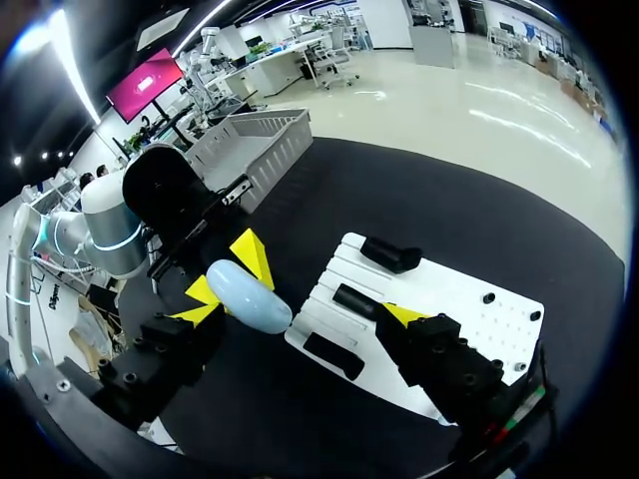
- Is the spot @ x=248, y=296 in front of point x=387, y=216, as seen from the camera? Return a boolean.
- True
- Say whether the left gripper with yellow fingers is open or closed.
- Partly closed, around an object
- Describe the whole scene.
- Two black grippers with yellow fingertips reach over a dark tabletop, and the left one is at a smooth, pale-blue rounded object. A white board with black pieces on it lies on the table, and a light grey plastic basket sits toward the back. Behind the table is a bright room with desks, chairs, a pink screen and other robotic equipment.
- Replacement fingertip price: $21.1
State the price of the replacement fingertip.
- $21.1
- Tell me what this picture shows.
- A wide-angle view of robot grippers working over a black table, with a pale-blue rounded object, a white board and a grey basket, in a lab or office-like room.
